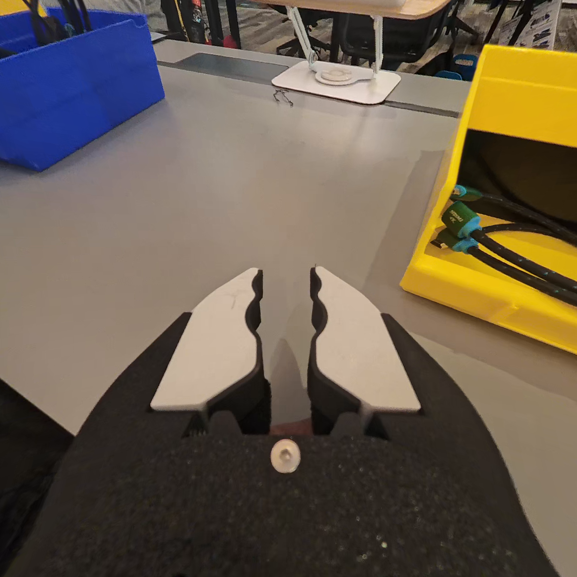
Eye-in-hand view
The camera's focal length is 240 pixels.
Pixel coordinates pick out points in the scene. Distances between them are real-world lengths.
- point [38, 58] to point [212, 548] straight line: 0.474 metres
- deeper of point [212, 548] and point [38, 58]: point [38, 58]
- farther from camera (point [465, 116] vs point [315, 303]): point [465, 116]
